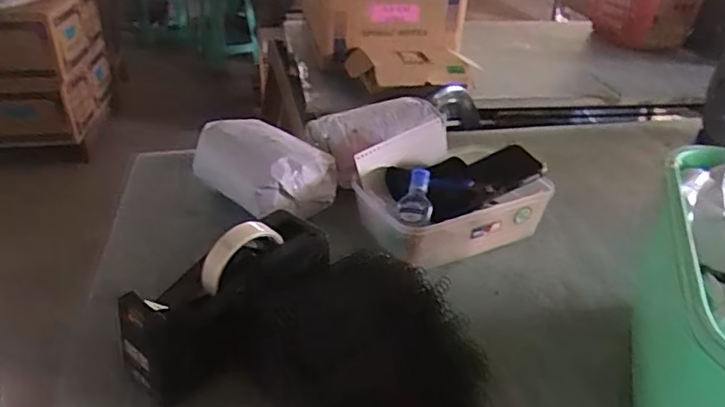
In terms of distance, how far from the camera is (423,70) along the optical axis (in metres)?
1.534

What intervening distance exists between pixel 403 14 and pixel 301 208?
50.34 inches

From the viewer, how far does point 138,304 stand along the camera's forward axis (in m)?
0.479

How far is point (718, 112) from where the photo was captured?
3.340 feet

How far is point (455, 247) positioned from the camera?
0.665 metres

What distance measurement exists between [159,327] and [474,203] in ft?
1.307

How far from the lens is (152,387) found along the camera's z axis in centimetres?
48.6

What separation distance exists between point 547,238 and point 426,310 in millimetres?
325

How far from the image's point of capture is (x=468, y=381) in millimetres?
483

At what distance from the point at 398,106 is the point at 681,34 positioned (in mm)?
1853

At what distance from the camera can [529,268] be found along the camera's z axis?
70.6cm

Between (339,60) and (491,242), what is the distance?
4.193ft

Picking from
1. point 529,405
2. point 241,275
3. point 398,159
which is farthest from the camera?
point 398,159

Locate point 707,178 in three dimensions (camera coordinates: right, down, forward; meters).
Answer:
(0.316, -0.023, 0.506)

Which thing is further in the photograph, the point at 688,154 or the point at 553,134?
the point at 553,134

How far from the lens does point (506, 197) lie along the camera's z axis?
704 millimetres

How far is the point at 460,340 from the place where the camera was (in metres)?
0.502

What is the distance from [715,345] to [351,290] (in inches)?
11.33

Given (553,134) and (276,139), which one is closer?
(276,139)

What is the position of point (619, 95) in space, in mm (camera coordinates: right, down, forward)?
(795, -334, 1705)

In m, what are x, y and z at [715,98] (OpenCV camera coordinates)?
(0.663, -0.197, 1.037)

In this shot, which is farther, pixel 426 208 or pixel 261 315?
pixel 426 208

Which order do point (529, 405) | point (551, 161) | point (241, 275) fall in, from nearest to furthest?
point (529, 405) → point (241, 275) → point (551, 161)
